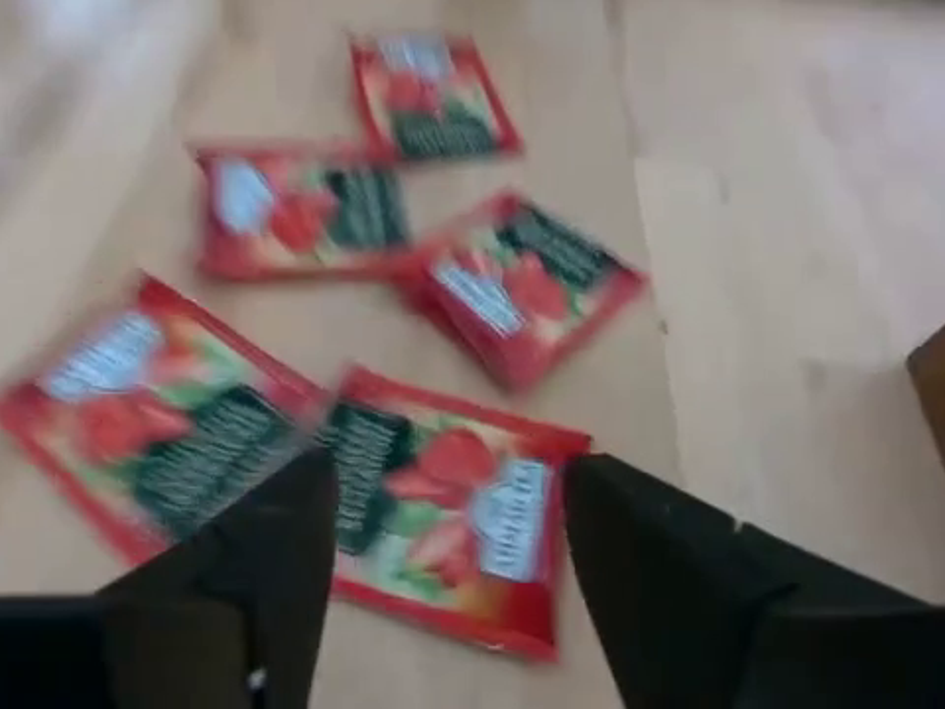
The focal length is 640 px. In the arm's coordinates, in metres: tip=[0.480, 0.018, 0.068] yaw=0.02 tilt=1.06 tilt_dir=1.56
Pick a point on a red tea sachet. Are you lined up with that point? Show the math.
Red tea sachet: at (449, 465)
Going straight down, the gripper lands at: (421, 592)
Error right in the image ≈ 0.009 m
Error up in the image ≈ 0.034 m
Image right, in the arm's axes = (cos(yaw), sin(yaw)) = (cos(0.02), sin(0.02)) = (1.000, 0.020)
Image up, in the arm's axes = (-sin(yaw), cos(yaw)) = (-0.020, 1.000)
Move = error right × image right + error up × image up = 0.009 × (1.000, 0.020) + 0.034 × (-0.020, 1.000) = (0.008, 0.034) m
New position = tip + move = (0.480, 0.018) + (0.008, 0.034) = (0.488, 0.052) m
Distance to move = √(0.008² + 0.034²) = 0.035 m
Lined up (within 0.02 m)? 0.035 ≥ 0.02, so no
